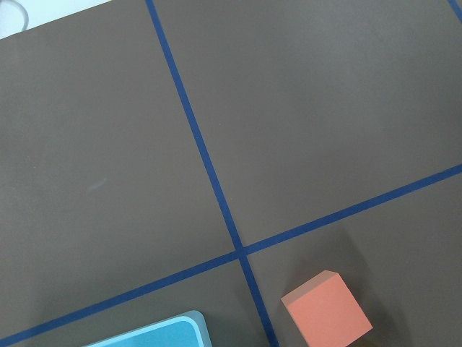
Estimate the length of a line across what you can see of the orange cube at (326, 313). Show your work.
Real size ≈ 6.5 cm
Edge pixels: (299, 331), (353, 297)
Size in the image = √((353 - 299)² + (331 - 297)²) = 64 px
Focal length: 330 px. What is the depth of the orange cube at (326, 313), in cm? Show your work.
Depth = focal length × real size / size in the image = 330 × 6.5 / 64 = 33.5 cm
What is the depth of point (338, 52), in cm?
46.7
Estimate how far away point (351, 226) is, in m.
0.416
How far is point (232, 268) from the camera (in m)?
0.410
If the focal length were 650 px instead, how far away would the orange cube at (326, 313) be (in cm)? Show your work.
Depth = focal length × real size / size in the image = 650 × 6.5 / 64 = 66.0 cm
